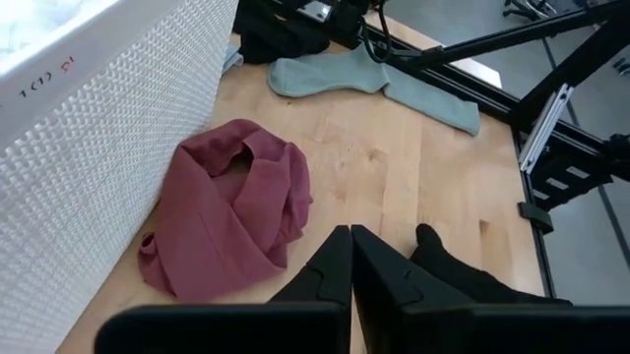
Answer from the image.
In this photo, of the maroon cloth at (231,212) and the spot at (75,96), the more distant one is the maroon cloth at (231,212).
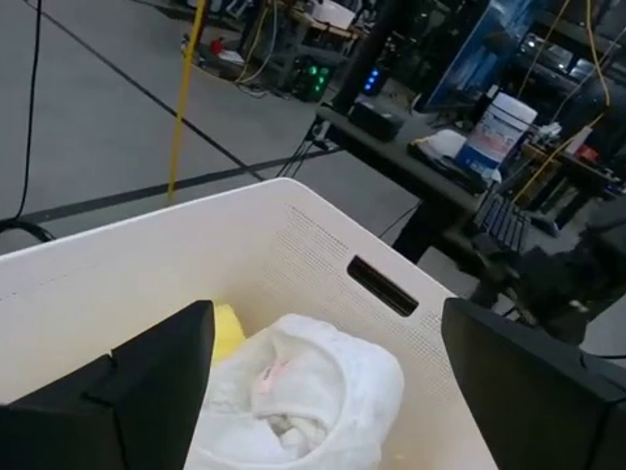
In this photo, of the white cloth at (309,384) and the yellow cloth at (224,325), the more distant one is the yellow cloth.
